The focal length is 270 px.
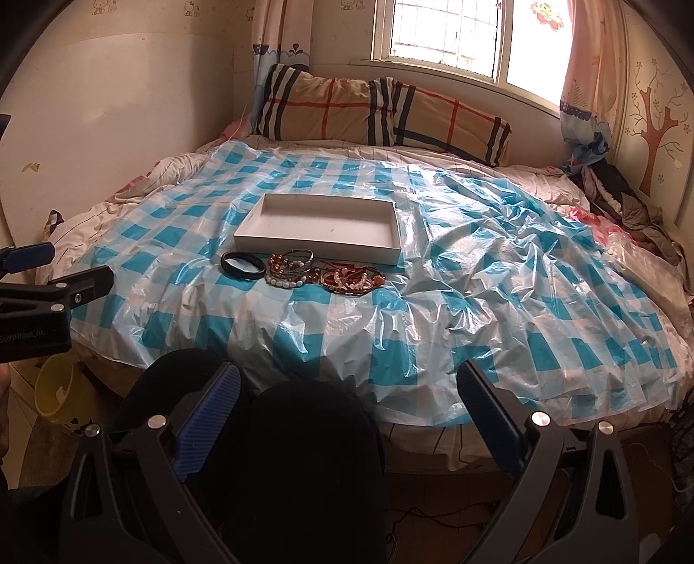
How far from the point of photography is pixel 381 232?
0.529 metres

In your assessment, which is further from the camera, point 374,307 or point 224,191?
point 224,191

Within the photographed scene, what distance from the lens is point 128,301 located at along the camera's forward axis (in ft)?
1.016

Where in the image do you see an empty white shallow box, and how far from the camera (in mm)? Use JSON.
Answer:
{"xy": [321, 228], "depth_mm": 524}

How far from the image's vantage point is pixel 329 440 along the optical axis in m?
0.212

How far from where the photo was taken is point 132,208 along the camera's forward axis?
515 millimetres

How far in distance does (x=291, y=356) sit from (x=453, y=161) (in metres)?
0.997

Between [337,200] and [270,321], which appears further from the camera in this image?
[337,200]

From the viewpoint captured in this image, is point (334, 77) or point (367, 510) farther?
point (334, 77)

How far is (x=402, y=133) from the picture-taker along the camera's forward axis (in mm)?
1032

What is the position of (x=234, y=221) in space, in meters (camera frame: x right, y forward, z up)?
(-0.250, 0.534, 0.153)

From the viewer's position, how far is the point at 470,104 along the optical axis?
0.974 meters

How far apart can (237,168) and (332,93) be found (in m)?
0.578

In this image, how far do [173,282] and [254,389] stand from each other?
9.01 inches

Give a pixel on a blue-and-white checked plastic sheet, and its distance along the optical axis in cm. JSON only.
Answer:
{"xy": [477, 304], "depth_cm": 36.5}

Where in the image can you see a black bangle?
(243, 263)

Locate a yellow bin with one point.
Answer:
[54,386]

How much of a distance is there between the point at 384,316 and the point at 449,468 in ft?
0.677

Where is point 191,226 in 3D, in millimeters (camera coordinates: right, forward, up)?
(-337, 488, 139)

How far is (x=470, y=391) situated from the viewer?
96 mm

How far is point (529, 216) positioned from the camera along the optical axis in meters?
0.631
